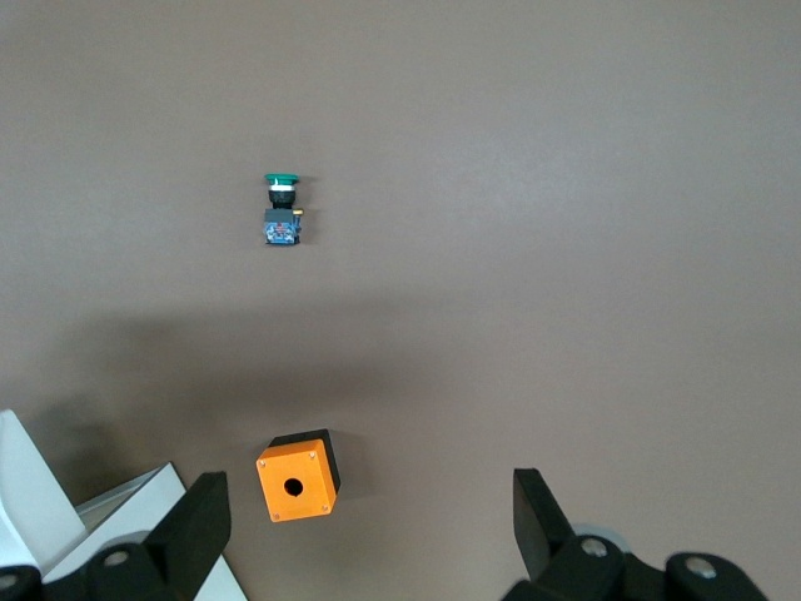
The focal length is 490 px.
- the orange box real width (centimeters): 9
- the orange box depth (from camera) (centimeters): 55
